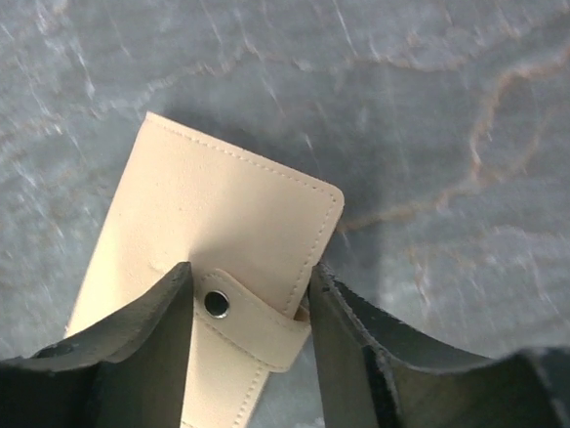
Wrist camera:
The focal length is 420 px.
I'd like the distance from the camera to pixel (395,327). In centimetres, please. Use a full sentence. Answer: The range from the camera to pixel (395,327) is 9.0 centimetres.
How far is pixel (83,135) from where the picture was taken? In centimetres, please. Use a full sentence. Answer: The depth of pixel (83,135) is 16.0 centimetres.
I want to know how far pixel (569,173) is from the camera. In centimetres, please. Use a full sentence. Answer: The estimated depth of pixel (569,173) from the camera is 15.0 centimetres.
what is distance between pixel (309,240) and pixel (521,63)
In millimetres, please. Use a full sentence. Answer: The actual distance between pixel (309,240) and pixel (521,63) is close to 93 millimetres.
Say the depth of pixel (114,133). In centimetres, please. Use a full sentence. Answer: Pixel (114,133) lies at roughly 15.9 centimetres from the camera.
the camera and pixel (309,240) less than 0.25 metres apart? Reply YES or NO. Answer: YES
